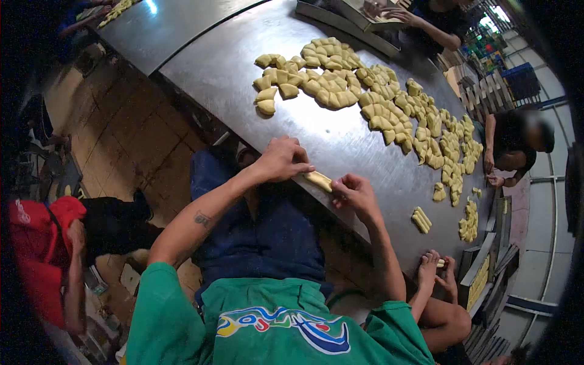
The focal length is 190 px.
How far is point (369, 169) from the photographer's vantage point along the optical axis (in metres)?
0.462

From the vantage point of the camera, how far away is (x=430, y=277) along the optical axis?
442 mm

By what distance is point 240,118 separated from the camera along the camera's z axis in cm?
38.7

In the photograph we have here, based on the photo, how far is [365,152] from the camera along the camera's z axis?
461mm

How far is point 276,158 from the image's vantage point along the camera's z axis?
338mm

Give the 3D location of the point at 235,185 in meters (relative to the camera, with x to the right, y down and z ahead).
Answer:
(-0.101, -0.008, 0.307)

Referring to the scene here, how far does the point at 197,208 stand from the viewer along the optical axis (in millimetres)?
271

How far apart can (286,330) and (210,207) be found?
0.790 feet

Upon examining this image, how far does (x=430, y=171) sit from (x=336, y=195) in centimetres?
39.1

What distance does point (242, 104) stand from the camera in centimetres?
39.1

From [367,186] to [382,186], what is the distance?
12.2 cm

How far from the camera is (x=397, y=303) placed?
28.0 cm

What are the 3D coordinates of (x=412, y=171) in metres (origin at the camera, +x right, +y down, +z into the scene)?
(0.365, -0.055, 0.500)

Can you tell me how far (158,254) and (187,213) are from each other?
8.6cm

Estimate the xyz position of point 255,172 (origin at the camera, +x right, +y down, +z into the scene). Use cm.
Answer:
(-7.1, -3.0, 32.6)

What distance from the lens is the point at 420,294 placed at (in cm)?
41.0
